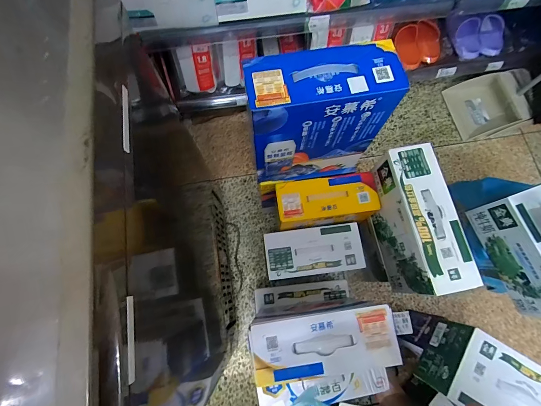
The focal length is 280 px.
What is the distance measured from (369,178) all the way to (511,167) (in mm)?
887

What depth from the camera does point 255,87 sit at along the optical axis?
0.468m

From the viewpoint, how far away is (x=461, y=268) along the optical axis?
0.587 m

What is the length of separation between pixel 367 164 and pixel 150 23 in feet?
2.917

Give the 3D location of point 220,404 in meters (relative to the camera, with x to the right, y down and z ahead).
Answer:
(-0.159, 0.644, 0.910)

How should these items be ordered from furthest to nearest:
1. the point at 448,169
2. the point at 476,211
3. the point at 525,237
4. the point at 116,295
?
the point at 448,169, the point at 476,211, the point at 525,237, the point at 116,295

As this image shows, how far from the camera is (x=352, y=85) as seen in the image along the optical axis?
0.469 meters

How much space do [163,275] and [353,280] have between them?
634mm

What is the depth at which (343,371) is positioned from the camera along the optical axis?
745 millimetres

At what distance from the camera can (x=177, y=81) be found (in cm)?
100.6

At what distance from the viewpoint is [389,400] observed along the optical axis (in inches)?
29.95

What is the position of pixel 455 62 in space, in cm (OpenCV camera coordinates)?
(75.3, -57.2, 116.0)

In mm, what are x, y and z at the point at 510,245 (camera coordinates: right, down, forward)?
(574, 103, 683)

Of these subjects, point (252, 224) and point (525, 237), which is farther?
point (252, 224)

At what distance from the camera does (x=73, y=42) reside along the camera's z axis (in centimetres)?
26.0

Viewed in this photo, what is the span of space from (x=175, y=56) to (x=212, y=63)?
11.9 cm

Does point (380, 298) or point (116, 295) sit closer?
point (116, 295)

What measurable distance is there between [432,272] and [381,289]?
1.439 ft

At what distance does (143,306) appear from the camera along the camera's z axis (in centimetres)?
76.8

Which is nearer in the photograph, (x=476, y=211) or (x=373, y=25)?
(x=476, y=211)

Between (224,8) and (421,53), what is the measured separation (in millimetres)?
796

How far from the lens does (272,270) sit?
2.627 ft

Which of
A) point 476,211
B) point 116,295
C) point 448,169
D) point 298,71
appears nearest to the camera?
point 116,295
